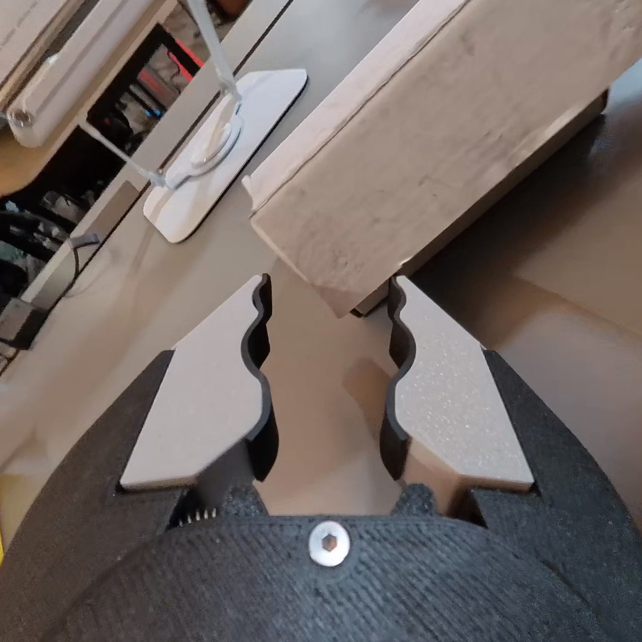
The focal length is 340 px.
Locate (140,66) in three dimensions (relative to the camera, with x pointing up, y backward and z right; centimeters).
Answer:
(109.6, -147.6, -77.3)

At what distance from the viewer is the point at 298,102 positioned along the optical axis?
33.3 centimetres

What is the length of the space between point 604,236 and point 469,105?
0.08 meters

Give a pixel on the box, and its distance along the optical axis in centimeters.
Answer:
(457, 102), 11.0 centimeters

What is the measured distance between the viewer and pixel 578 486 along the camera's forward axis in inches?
2.38

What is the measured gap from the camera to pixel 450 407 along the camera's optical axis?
0.08m

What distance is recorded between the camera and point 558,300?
0.13 m

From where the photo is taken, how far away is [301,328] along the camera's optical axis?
0.683ft

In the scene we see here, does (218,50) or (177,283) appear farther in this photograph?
(218,50)

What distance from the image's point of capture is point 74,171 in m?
1.82

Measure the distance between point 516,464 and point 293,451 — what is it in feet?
0.43

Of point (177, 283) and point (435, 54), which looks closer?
point (435, 54)

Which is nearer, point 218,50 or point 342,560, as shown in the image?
point 342,560

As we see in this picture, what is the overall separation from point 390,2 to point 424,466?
41.2cm

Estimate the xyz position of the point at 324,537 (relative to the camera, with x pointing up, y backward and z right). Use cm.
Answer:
(-3.3, -5.3, 0.1)

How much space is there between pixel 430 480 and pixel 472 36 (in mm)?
132

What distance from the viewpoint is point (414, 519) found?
0.05 m

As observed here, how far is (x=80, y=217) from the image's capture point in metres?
3.21
